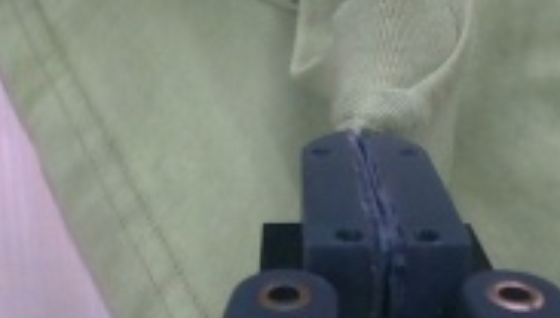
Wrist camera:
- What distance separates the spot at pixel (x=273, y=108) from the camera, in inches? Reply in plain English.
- Looks like 7.2 inches.
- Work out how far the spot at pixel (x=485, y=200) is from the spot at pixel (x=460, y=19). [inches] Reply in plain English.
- Roughly 1.8 inches in a straight line.
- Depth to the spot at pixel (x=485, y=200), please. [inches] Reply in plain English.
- Approximately 6.5 inches.
